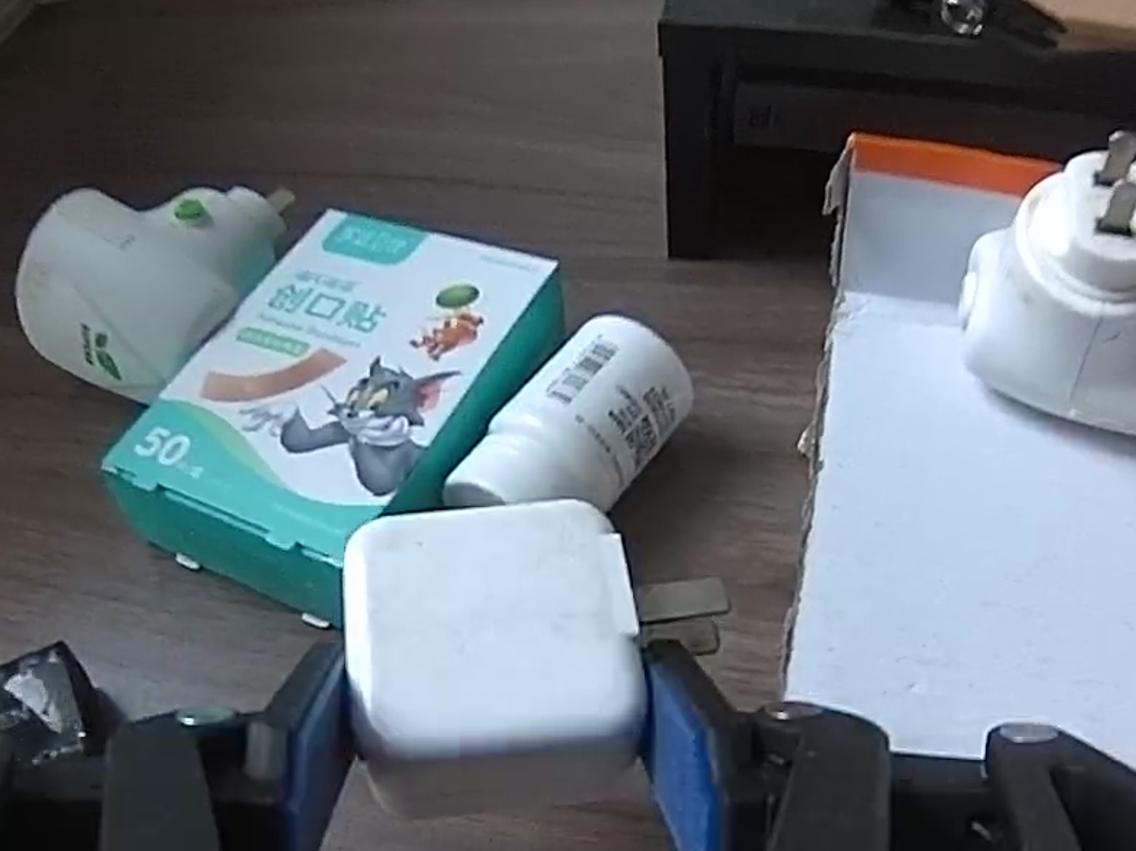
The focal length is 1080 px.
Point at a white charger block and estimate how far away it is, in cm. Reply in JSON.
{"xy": [495, 637], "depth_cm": 13.0}
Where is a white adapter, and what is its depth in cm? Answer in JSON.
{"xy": [1080, 305], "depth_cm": 20.3}
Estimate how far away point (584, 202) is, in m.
0.328
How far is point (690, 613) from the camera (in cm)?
13.9
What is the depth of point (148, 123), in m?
0.399
